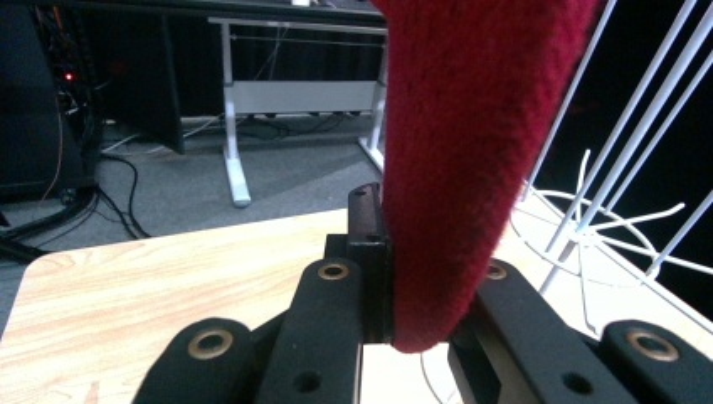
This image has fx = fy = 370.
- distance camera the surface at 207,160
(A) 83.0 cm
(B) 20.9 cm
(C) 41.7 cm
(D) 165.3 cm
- D
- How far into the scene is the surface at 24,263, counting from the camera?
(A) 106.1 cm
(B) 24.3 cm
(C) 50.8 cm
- A
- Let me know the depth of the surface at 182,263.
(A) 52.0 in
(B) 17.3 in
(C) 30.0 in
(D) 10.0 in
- B
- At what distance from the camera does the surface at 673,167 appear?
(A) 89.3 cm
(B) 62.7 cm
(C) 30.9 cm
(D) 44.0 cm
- A
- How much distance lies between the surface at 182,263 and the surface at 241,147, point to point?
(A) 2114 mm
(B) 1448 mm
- B
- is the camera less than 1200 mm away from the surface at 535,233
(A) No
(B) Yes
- B
